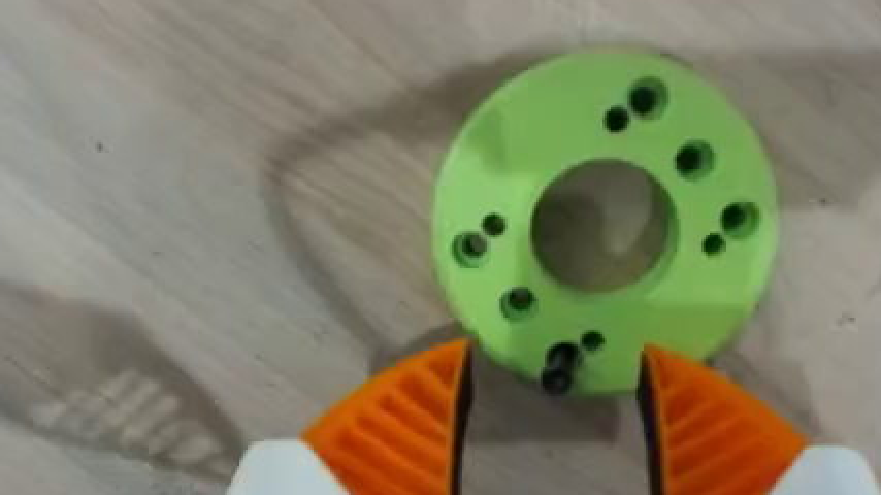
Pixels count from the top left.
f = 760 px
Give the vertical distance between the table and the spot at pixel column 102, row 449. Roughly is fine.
0 inches
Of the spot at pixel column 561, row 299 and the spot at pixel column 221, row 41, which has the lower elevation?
The spot at pixel column 221, row 41
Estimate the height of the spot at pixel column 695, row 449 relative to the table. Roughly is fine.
3 inches
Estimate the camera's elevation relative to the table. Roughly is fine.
8 inches
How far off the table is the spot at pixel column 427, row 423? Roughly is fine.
3 inches
